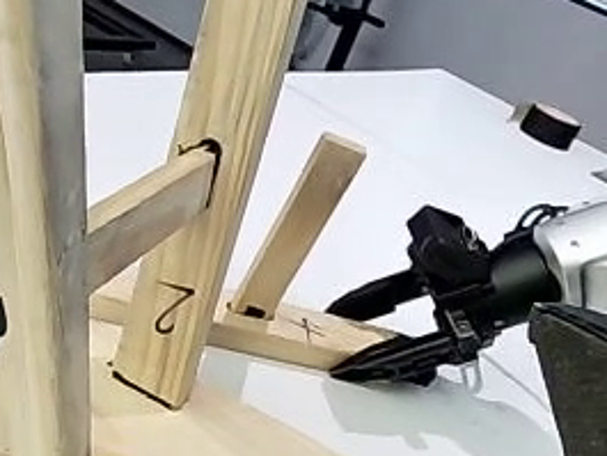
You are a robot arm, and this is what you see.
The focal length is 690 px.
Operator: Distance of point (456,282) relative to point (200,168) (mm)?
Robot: 187 mm
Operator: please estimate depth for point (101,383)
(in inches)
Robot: 12.3 in
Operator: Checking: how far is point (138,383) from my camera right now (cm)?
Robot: 32.0 cm
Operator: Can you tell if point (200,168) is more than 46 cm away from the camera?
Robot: no
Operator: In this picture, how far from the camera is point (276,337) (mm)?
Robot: 408 mm
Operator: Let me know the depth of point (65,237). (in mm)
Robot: 168 mm
